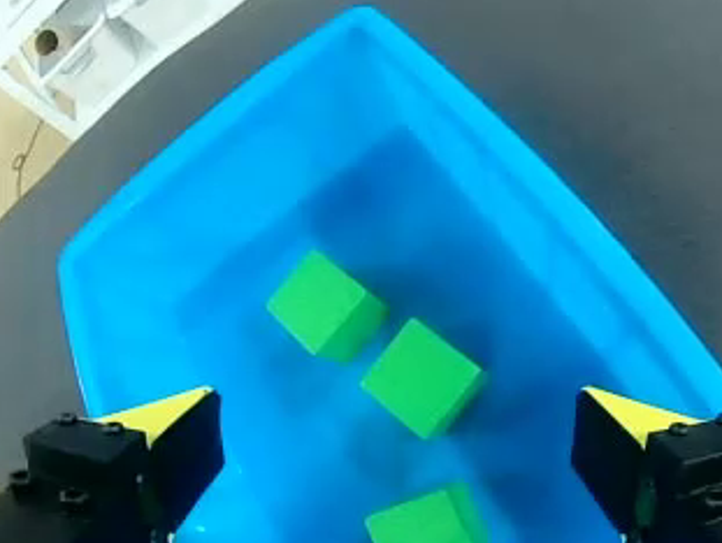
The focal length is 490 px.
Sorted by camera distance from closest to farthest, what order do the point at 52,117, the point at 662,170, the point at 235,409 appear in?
the point at 662,170
the point at 235,409
the point at 52,117

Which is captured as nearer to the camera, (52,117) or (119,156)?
(119,156)

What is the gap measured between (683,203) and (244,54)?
27.1 centimetres

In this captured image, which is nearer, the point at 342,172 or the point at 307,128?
the point at 307,128

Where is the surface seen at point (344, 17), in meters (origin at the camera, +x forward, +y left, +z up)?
(0.167, 0.008, 0.095)

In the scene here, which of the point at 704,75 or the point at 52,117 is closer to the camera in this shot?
the point at 704,75

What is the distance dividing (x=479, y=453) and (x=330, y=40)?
6.40 inches

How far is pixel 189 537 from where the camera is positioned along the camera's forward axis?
0.16m

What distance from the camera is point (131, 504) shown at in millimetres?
72

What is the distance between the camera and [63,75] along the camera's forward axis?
1140mm

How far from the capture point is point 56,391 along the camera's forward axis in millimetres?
271

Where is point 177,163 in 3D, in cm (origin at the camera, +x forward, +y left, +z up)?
(17.8, 7.2, 4.0)

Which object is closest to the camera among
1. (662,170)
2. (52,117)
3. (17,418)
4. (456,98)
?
(456,98)

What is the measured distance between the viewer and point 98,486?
0.07 metres

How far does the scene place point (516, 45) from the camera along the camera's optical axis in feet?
0.72

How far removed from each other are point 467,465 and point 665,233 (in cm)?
12.0

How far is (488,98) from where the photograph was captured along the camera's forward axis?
0.22 meters

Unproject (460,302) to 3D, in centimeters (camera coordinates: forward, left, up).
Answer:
(18.9, -3.9, -1.2)

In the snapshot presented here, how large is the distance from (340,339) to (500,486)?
0.264 feet

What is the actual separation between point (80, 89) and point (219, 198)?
4.514 ft

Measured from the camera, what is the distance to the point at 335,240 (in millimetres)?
217

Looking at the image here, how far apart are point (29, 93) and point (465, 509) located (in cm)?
158.3

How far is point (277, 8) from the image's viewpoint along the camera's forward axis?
301mm
